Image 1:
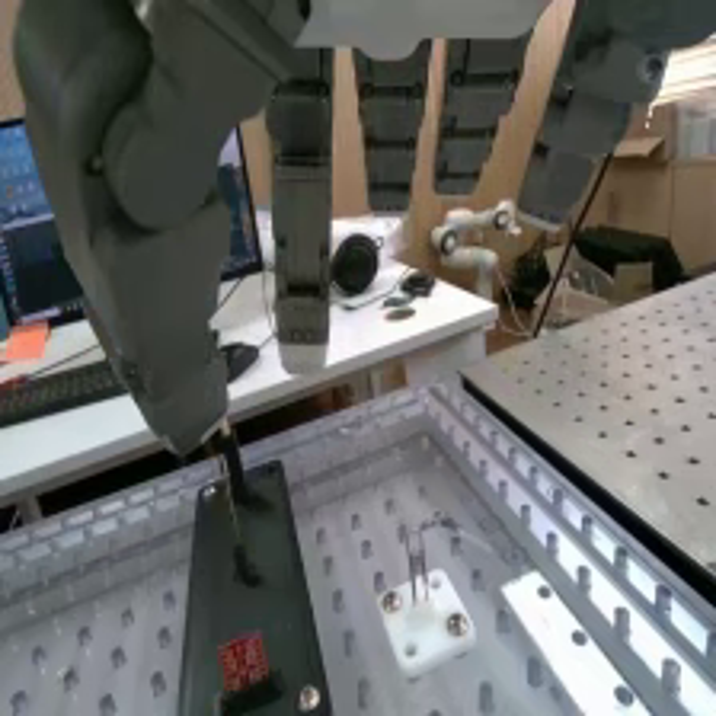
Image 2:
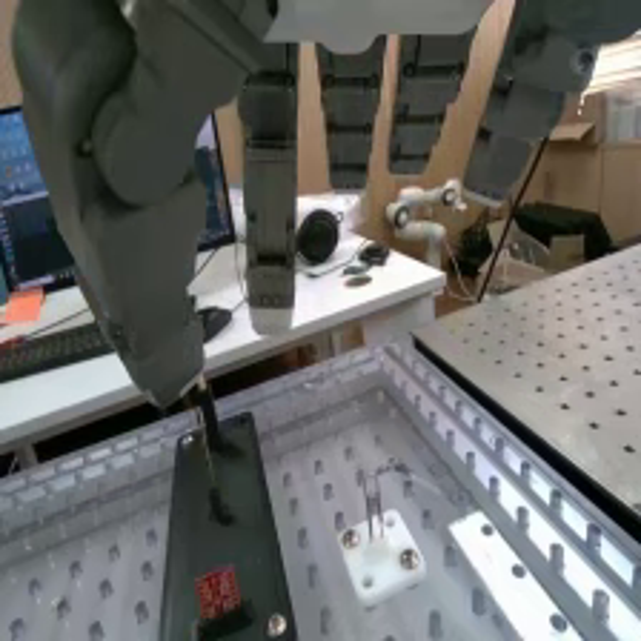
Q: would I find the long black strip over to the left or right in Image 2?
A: left
